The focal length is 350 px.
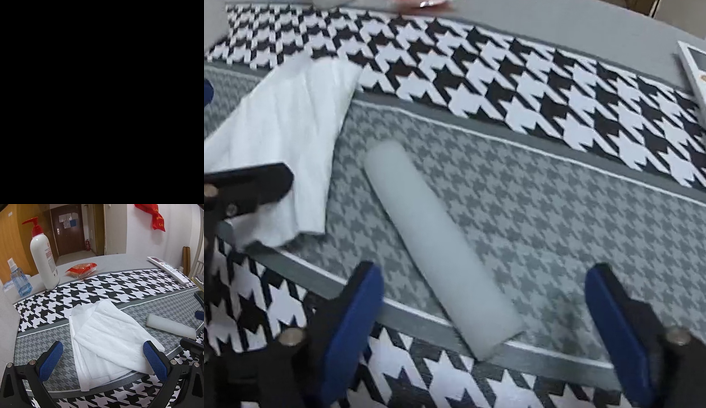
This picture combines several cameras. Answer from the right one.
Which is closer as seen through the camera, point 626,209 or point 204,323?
point 204,323

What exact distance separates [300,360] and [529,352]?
3.35 inches

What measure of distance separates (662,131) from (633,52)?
112mm

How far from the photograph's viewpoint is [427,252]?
0.136 m

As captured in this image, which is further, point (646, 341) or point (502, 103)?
point (502, 103)

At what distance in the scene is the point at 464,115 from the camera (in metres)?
0.198

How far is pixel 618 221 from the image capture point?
0.158 meters

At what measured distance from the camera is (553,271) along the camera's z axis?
0.142 metres

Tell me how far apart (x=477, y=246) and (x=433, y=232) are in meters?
0.022

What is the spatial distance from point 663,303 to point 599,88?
0.160m

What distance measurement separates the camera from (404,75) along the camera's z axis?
0.721 feet

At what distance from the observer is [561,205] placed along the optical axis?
0.532 ft

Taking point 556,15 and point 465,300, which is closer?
point 465,300

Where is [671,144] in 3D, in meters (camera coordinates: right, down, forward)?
(0.143, -0.037, 0.193)

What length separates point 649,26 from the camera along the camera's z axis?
31.0cm

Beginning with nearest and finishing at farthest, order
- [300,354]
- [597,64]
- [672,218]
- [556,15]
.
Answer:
[300,354] < [672,218] < [597,64] < [556,15]

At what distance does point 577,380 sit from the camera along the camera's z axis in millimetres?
115

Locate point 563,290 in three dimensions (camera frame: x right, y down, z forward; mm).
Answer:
(45, 37, 137)

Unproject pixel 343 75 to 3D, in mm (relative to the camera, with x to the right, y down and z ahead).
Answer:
(-69, -77, 191)

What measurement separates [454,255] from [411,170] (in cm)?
4.6

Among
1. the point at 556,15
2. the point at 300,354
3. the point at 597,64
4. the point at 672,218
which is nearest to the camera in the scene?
the point at 300,354

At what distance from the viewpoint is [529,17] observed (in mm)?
284

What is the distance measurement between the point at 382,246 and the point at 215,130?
0.489 feet
